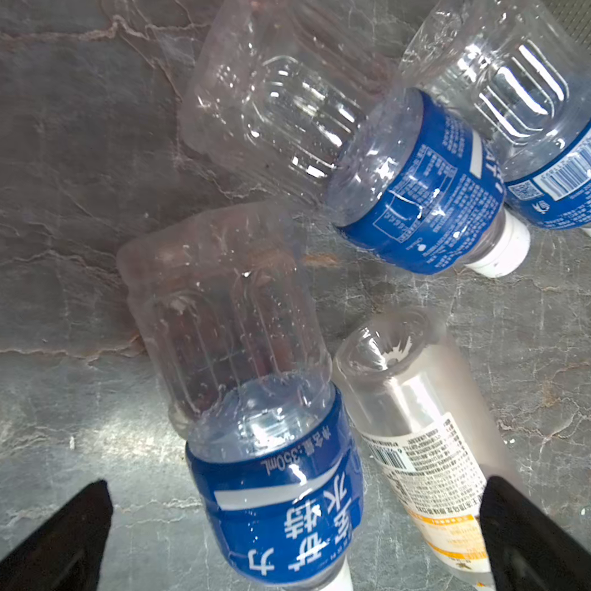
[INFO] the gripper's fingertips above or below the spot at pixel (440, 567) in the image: above
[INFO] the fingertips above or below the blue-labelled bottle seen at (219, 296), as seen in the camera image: below
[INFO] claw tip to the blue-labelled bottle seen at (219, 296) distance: 5.7 cm
